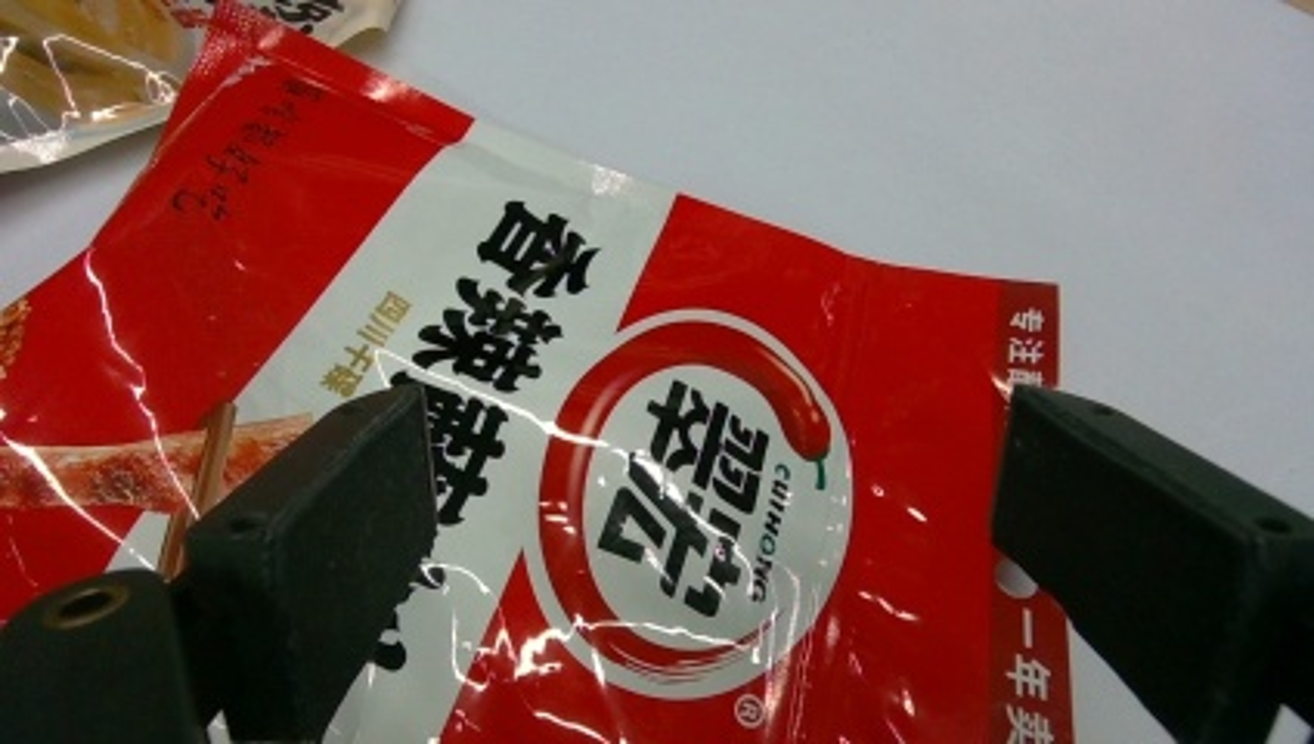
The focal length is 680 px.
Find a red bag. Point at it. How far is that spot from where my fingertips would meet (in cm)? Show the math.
Where the fingertips would meet: at (708, 410), depth: about 11.2 cm
Red bag: at (717, 392), depth: about 15.0 cm
Ahead = object depth - fingertip depth = 15.0 - 11.2 = 3.8 cm
Right of the fingertips: about 0.5 cm
Down from the fingertips: about -0.2 cm
Straight-line distance = sqrt(ahead^2 + right^2 + down^2) = sqrt(3.8^2 + 0.5^2 + (-0.2)^2) = 3.8 cm
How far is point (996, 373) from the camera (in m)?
0.160
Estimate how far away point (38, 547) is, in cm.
10.1
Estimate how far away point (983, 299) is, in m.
0.171
